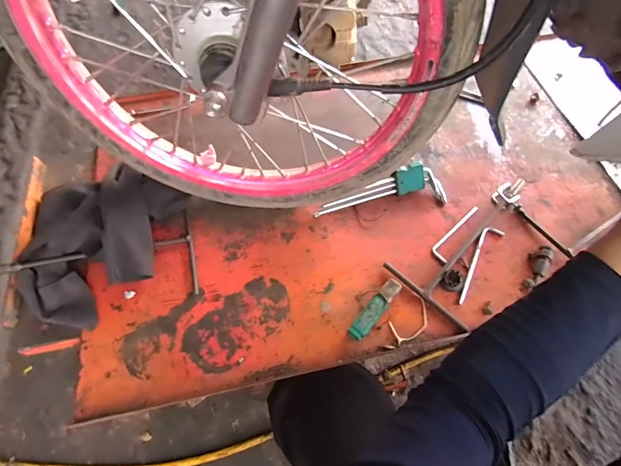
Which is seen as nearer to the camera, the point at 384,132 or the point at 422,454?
the point at 422,454

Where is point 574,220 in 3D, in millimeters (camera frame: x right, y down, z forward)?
(444, -22, 616)

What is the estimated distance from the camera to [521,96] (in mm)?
747

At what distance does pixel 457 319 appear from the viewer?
0.534 m

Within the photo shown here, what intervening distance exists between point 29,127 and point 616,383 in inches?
73.81

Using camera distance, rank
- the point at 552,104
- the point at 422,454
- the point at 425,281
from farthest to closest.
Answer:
the point at 552,104 > the point at 425,281 > the point at 422,454

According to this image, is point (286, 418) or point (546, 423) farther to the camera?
point (546, 423)

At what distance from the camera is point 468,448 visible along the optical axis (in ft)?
1.021

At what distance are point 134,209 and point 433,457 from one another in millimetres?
503

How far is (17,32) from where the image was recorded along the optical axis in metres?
0.401

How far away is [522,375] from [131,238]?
520mm

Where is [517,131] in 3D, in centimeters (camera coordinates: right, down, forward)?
(40.4, -19.8, 71.5)

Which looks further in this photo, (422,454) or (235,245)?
(235,245)

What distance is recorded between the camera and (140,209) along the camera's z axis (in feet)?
1.864

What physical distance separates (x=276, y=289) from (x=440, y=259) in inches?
10.30

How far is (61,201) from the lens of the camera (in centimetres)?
60.9

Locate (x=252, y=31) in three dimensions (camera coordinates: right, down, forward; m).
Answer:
(-0.051, -0.176, 0.319)

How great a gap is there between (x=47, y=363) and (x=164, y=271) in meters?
0.586

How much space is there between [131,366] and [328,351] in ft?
0.895

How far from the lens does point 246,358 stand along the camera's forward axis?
519 millimetres

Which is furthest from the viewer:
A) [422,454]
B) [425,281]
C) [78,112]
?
[425,281]

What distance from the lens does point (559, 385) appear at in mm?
337

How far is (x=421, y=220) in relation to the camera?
62.0 centimetres
